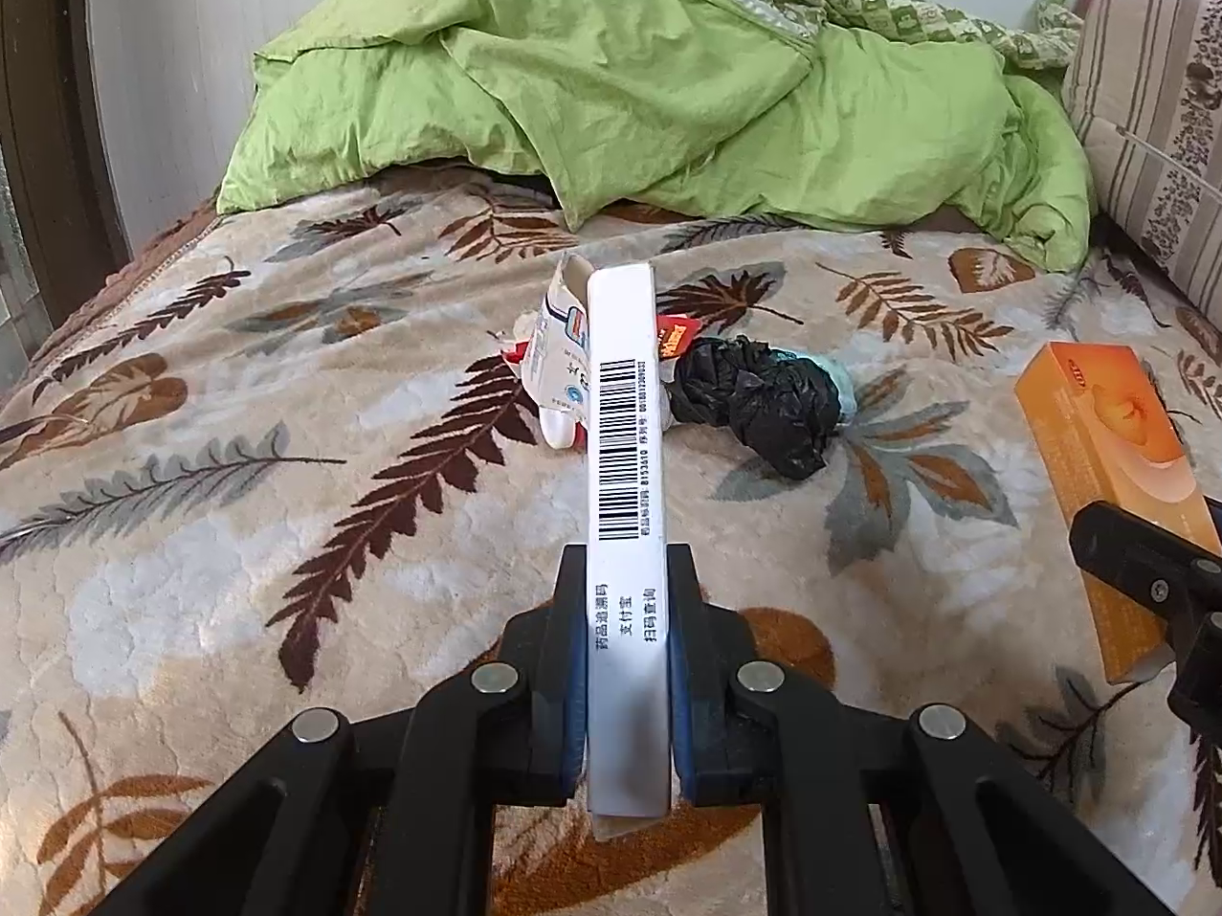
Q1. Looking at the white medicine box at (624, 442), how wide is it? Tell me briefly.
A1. Looks like 1.4 centimetres.

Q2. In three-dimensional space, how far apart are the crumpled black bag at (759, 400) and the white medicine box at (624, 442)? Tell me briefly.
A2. Roughly 15.4 centimetres.

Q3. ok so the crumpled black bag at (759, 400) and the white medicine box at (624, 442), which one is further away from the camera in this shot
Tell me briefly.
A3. Farther: the crumpled black bag

